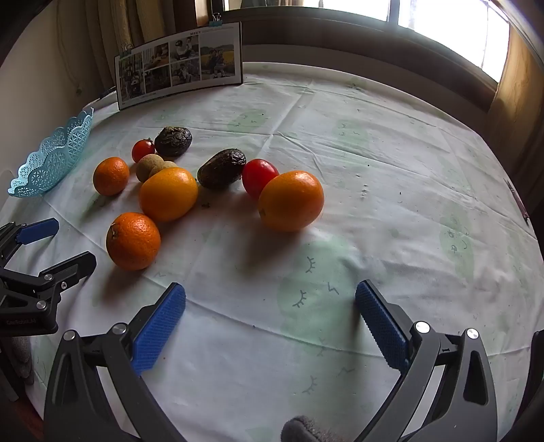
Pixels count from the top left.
If the smooth orange at pixel [133, 238] were nudged slightly to the left from the camera's view, would the smooth orange at pixel [133, 238] and the small orange at pixel [291, 200] end up further apart or closer together?

further apart

If the photo is rotated 180 degrees, on which side of the smooth orange at pixel [133, 238] does the small orange at pixel [291, 200] appear, right or left?

left

